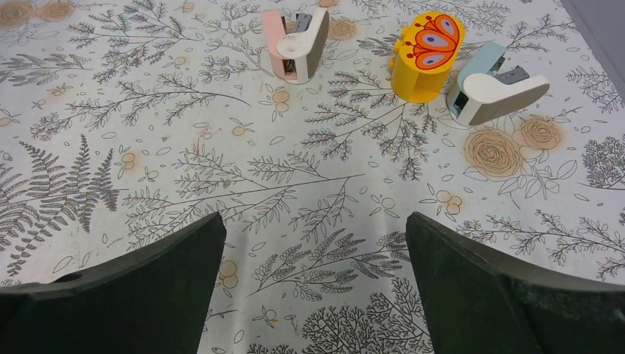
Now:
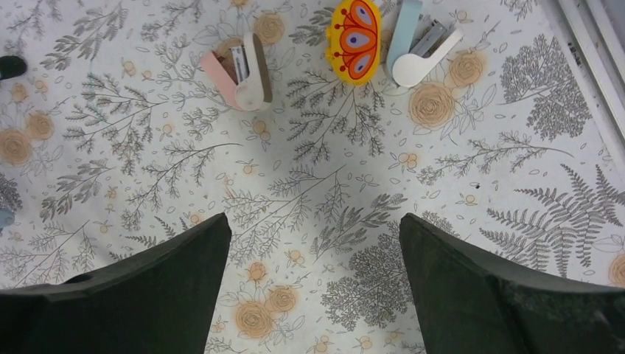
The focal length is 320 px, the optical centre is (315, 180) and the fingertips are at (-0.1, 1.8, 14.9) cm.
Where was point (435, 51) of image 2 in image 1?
[518, 82]
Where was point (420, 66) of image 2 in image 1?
[497, 89]
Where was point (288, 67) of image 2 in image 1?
[343, 61]
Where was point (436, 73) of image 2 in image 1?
[505, 124]
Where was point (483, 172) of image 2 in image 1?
[554, 261]
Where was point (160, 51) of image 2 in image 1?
[226, 7]
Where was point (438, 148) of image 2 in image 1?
[493, 203]
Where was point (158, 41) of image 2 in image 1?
[230, 1]
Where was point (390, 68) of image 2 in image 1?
[460, 83]
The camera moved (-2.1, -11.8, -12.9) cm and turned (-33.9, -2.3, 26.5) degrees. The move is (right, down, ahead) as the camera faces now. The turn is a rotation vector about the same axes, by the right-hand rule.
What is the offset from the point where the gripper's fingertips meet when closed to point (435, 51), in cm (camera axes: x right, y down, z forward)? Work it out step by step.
Same point in image 1: (518, 82)
Lens distortion: small
Without the rotation = (518, 82) rotated by (33.9, 2.3, -26.5) degrees = (509, -404)
Shift in y = -404 − 51 = -455 px
Pixels from centre = -404 − 180 = -584 px
Depth = (focal length × move down − pixels from centre × move ahead) ÷ shift = (320 × (-11.8) − (-584) × (-12.9)) ÷ (-455) = (-3776 − 7533.6) ÷ (-455) = -11309.6 ÷ (-455) = 24.9 cm
Right of the camera = (x − centre x) × depth ÷ focal length = (435 − 315) × 24.9 ÷ 320 = 9.3 cm
Down from the camera = (y − centre y) × depth ÷ focal length = (51 − 180) × 24.9 ÷ 320 = -10.0 cm
From the fingertips = (right, down, depth) − fingertips = (9.3, -10.0, 24.9) − (-0.1, 1.8, 14.9) = (9.4, -11.8, 10.0) cm
If I closed now, would that point be between the fingertips? no
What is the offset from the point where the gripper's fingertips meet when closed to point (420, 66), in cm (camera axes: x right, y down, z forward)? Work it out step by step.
Same point in image 1: (497, 89)
Lens distortion: small
Without the rotation = (497, 89) rotated by (33.9, 2.3, -26.5) degrees = (475, -358)
Shift in y = -358 − 66 = -424 px
Pixels from centre = -358 − 180 = -538 px
Depth = (focal length × move down − pixels from centre × move ahead) ÷ shift = (320 × (-11.8) − (-538) × (-12.9)) ÷ (-424) = (-3776 − 6940.2) ÷ (-424) = -10716.2 ÷ (-424) = 25.3 cm
Right of the camera = (x − centre x) × depth ÷ focal length = (420 − 315) × 25.3 ÷ 320 = 8.3 cm
Down from the camera = (y − centre y) × depth ÷ focal length = (66 − 180) × 25.3 ÷ 320 = -9.0 cm
From the fingertips = (right, down, depth) − fingertips = (8.3, -9.0, 25.3) − (-0.1, 1.8, 14.9) = (8.4, -10.8, 10.4) cm
If I closed now, would that point be between the fingertips? no
